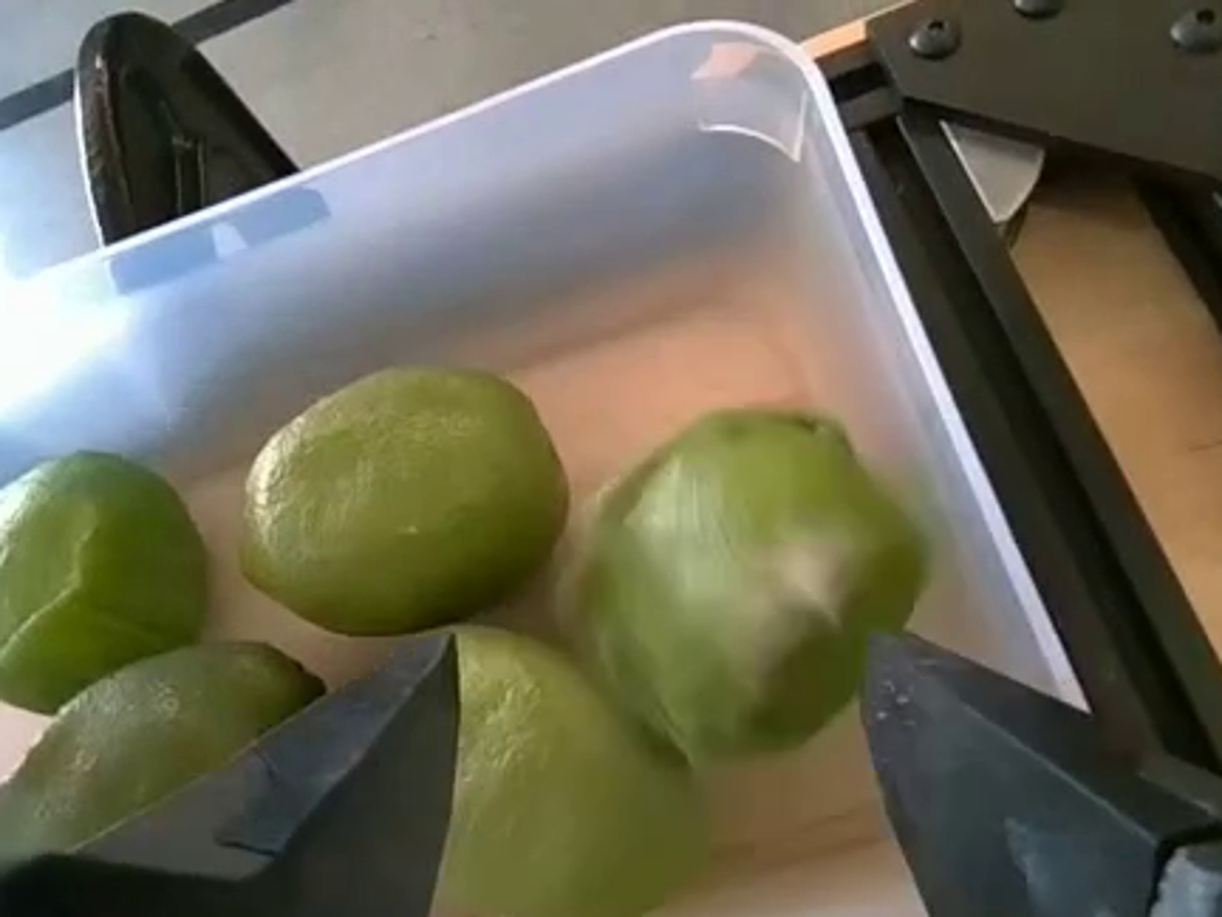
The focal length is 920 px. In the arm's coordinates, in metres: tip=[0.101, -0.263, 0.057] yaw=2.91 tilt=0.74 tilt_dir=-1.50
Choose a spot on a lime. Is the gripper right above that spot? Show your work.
Lime: pixel (751, 578)
Spot straight below the gripper: (706, 693)
Offset right in the picture ≈ 0.008 m
Offset up in the picture ≈ 0.014 m
Picture right, in the arm's axes = (cos(yaw), sin(yaw)) = (cos(2.91), sin(2.91)) = (-0.973, 0.230)
Picture up, in the arm's axes = (-sin(yaw), cos(yaw)) = (-0.230, -0.973)
Move = offset right · picture right + offset up · picture up = 0.008 · (-0.973, 0.230) + 0.014 · (-0.230, -0.973) = (-0.011, -0.012) m
New position = tip + move = (0.101, -0.263) + (-0.011, -0.012) = (0.090, -0.275) m
Length of the move = √((-0.011)² + (-0.012)²) = 0.016 m
Lined up (within 0.02 m)? 0.016 < 0.02, so yes
